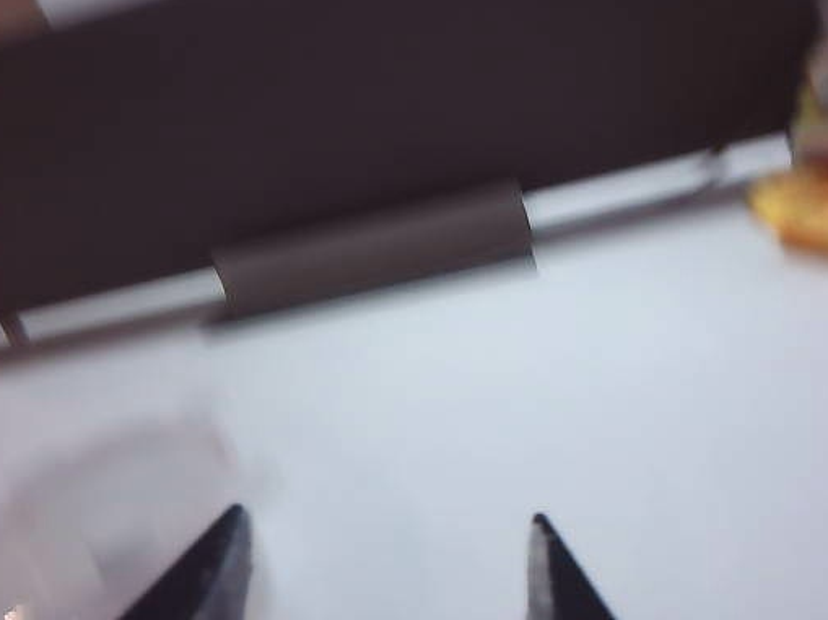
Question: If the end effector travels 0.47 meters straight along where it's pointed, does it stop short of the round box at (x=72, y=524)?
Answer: No.

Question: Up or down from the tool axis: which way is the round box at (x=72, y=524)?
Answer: It's down in the gripper's frame.

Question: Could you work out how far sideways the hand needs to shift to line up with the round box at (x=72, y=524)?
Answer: 22.5 centimeters to the left, more or less.

